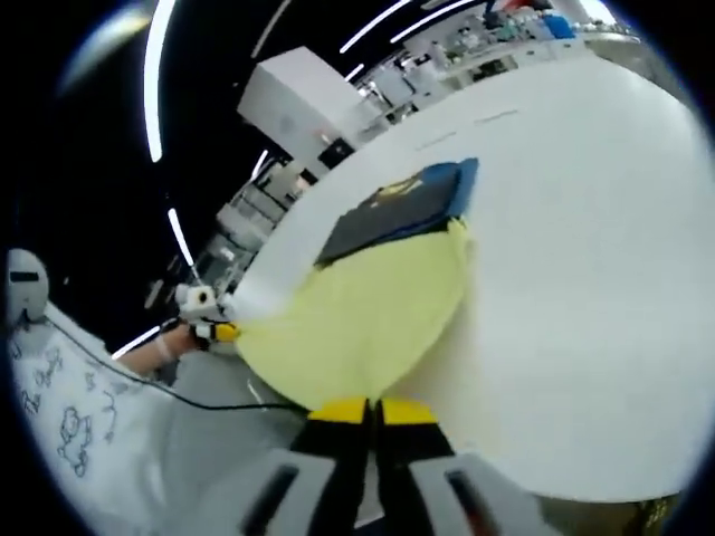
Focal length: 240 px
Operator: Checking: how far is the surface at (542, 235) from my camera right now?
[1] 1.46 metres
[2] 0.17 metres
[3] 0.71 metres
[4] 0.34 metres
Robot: [2] 0.17 metres
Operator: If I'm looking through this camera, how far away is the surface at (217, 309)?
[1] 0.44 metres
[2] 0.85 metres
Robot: [1] 0.44 metres
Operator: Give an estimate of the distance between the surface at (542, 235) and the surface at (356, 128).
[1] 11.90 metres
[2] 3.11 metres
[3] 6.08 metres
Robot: [2] 3.11 metres
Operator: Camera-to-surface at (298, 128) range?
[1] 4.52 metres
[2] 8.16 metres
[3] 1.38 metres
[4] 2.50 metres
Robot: [4] 2.50 metres
